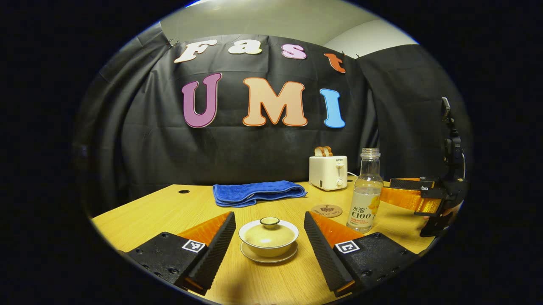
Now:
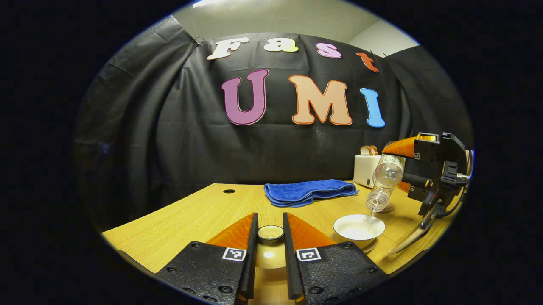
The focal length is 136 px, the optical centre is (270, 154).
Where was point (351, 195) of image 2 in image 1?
[299, 197]
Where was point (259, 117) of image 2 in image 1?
[211, 119]
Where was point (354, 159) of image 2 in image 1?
[309, 161]
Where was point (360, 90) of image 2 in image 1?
[320, 90]
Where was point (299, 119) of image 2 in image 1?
[249, 121]
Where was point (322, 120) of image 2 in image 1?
[274, 122]
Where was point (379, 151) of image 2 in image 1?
[334, 152]
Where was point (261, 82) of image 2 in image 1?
[214, 85]
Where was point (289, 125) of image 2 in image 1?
[241, 127]
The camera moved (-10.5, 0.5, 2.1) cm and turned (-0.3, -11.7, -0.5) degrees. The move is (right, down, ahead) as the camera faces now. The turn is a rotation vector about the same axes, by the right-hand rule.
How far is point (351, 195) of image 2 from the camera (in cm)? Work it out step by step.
In image 1: (299, 197)
Lens distortion: too large to triangulate
Depth by eye ≈ 43.4 cm
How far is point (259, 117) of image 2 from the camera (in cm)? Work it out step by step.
In image 1: (211, 119)
Lens distortion: too large to triangulate
Depth by eye ≈ 64.1 cm
